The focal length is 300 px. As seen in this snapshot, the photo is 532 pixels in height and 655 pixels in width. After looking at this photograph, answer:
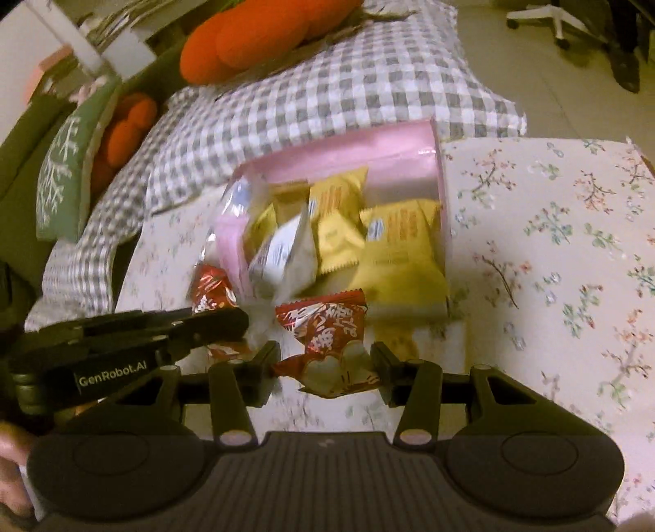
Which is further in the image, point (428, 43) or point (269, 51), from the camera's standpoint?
point (269, 51)

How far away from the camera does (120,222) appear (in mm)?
461

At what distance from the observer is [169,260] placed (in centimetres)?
40.8

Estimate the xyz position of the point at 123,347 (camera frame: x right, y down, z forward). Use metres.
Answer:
(-0.084, 0.029, 0.104)

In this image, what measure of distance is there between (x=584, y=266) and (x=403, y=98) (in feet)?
0.84

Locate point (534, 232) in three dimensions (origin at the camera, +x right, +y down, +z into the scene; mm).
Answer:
(184, -40, 220)

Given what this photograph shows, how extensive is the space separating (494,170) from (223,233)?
0.901 feet

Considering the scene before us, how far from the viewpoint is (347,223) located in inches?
9.61

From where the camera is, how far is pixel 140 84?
0.61 m

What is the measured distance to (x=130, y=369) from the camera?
0.352 feet

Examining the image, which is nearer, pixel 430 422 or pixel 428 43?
pixel 430 422

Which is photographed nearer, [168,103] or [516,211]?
[516,211]

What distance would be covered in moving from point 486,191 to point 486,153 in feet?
0.19

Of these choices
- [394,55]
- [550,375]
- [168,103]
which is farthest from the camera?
[168,103]

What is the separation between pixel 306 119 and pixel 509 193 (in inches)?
9.85

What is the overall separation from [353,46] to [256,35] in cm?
14.8

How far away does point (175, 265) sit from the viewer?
0.40m

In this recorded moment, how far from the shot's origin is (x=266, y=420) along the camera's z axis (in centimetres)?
24.7

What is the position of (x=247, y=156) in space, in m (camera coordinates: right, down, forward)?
(-0.107, -0.170, 0.392)

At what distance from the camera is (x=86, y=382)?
9.1cm

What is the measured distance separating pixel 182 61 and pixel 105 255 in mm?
367

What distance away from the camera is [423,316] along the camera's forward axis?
21.5 centimetres

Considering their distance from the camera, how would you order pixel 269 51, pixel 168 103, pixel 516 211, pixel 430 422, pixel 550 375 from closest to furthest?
pixel 430 422
pixel 550 375
pixel 516 211
pixel 269 51
pixel 168 103
